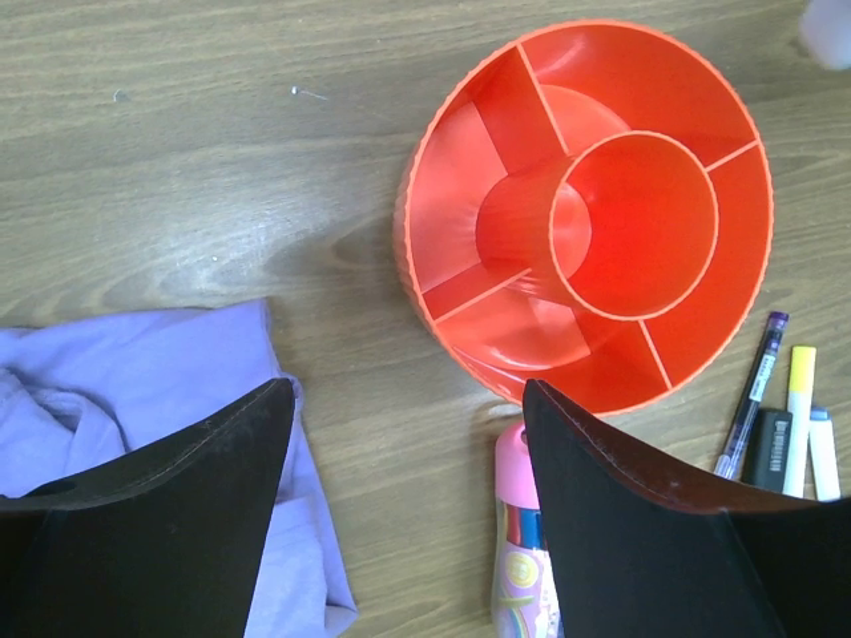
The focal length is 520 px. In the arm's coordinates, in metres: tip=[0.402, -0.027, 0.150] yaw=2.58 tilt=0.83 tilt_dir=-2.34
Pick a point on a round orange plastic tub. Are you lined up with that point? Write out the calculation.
Round orange plastic tub: pixel (587, 212)
Where the gripper would land if lowered straight down: (362, 343)
Offset right in the picture ≈ 0.114 m
Offset up in the picture ≈ 0.068 m
Picture right, in the arm's axes = (cos(yaw), sin(yaw)) = (cos(2.58), sin(2.58)) = (-0.846, 0.533)
Picture up, in the arm's axes = (-sin(yaw), cos(yaw)) = (-0.533, -0.846)
Move = offset right · picture right + offset up · picture up = 0.114 · (-0.846, 0.533) + 0.068 · (-0.533, -0.846) = (-0.133, 0.003) m
New position = tip + move = (0.402, -0.027) + (-0.133, 0.003) = (0.269, -0.024) m
Length of the move = √((-0.133)² + 0.003²) = 0.133 m
Lined up (within 0.02 m)? 0.133 ≥ 0.02, so no
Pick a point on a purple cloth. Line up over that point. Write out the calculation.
Purple cloth: pixel (93, 388)
Where the gripper would land if lowered straight down: (362, 343)
Offset right in the picture ≈ -0.125 m
Offset up in the picture ≈ -0.017 m
Picture right, in the arm's axes = (cos(yaw), sin(yaw)) = (cos(2.58), sin(2.58)) = (-0.846, 0.533)
Picture up, in the arm's axes = (-sin(yaw), cos(yaw)) = (-0.533, -0.846)
Move = offset right · picture right + offset up · picture up = -0.125 · (-0.846, 0.533) + (-0.017) · (-0.533, -0.846) = (0.115, -0.052) m
New position = tip + move = (0.402, -0.027) + (0.115, -0.052) = (0.517, -0.079) m
Length of the move = √(0.115² + (-0.052)²) = 0.126 m
Lined up before the move (within 0.02 m)? 0.126 ≥ 0.02, so no
